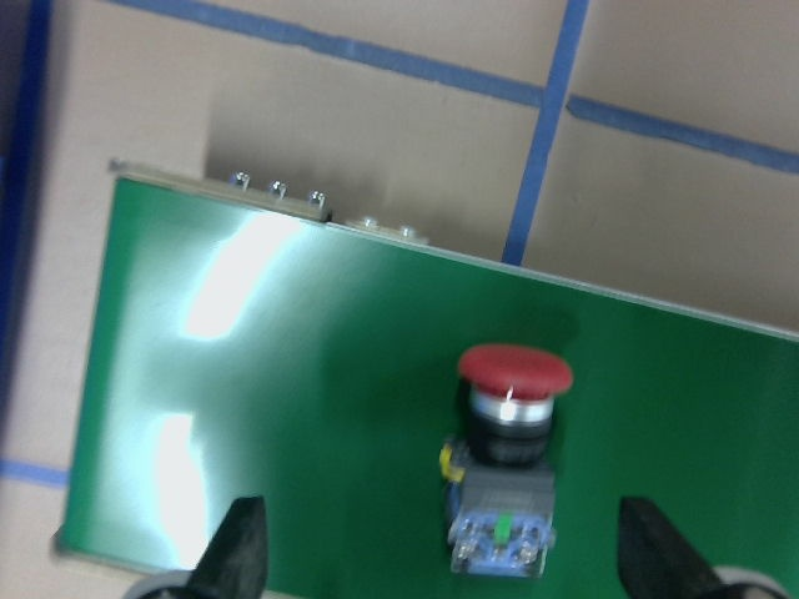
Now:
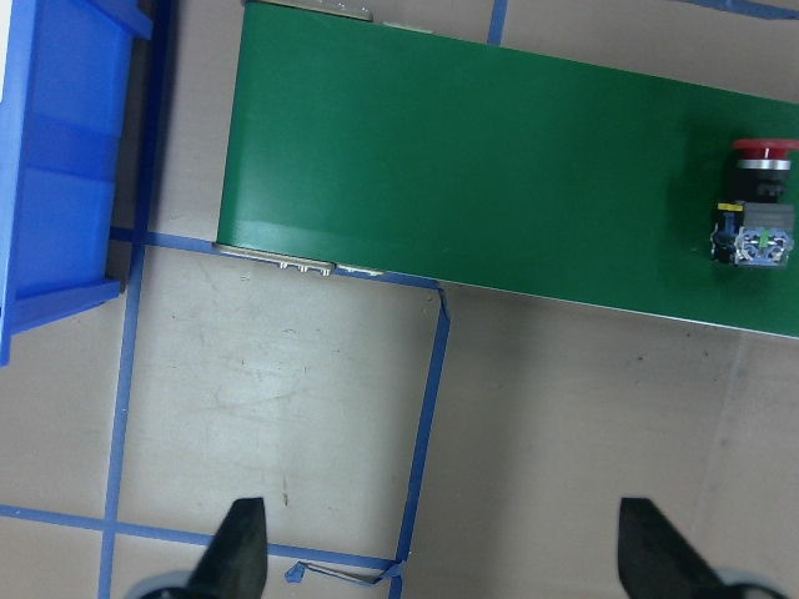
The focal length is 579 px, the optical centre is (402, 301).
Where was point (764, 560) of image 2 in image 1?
out of view
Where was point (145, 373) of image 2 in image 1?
out of view
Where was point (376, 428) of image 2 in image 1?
out of view
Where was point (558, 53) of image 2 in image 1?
[616, 238]
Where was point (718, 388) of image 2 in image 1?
out of view
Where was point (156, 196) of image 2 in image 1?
[4, 407]
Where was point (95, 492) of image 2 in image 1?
out of view
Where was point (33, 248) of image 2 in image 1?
out of view
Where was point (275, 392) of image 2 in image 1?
out of view
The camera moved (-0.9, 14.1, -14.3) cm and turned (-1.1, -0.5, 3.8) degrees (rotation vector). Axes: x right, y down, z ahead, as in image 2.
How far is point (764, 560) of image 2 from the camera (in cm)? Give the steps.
Match in image 1: out of view, so can't triangulate
Depth by eye ≈ 49.3 cm
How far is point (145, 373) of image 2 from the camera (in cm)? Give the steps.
Match in image 1: out of view, so can't triangulate
Depth by eye ≈ 45.8 cm
